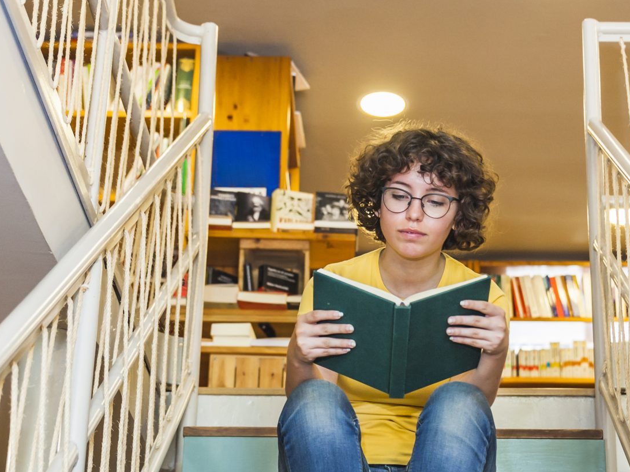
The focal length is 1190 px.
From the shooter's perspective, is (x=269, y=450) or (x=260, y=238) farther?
(x=260, y=238)

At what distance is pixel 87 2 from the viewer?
2.37m

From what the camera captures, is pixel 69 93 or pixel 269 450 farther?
pixel 69 93

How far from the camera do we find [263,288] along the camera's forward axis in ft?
13.7

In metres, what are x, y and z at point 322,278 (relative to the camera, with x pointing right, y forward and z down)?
(0.01, 1.83, 0.07)

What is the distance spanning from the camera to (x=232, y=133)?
4465 mm

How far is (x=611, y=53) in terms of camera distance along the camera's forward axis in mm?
4473

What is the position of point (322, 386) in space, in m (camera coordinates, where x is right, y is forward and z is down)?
(0.01, 1.79, 0.23)

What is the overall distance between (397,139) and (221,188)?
7.28ft

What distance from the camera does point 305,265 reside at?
4242 millimetres

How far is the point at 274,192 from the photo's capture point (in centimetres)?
425

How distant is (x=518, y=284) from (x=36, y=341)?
4.78 m

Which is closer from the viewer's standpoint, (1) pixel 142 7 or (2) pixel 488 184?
(2) pixel 488 184

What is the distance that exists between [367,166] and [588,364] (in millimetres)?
3533

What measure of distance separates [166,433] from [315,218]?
6.79ft

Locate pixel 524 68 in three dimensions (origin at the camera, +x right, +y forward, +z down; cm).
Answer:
(79, 453, -63)

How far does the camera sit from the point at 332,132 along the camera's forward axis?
5.12 metres

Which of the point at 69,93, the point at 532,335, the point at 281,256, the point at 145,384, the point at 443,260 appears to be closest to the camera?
the point at 443,260

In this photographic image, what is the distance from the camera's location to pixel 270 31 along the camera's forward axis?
4424 millimetres

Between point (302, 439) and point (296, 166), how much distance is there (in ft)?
10.7

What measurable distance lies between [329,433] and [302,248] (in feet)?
8.06

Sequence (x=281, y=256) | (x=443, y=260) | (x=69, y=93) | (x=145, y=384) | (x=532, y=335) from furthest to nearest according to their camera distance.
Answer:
(x=532, y=335), (x=281, y=256), (x=69, y=93), (x=145, y=384), (x=443, y=260)

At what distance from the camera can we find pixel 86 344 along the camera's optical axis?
159cm
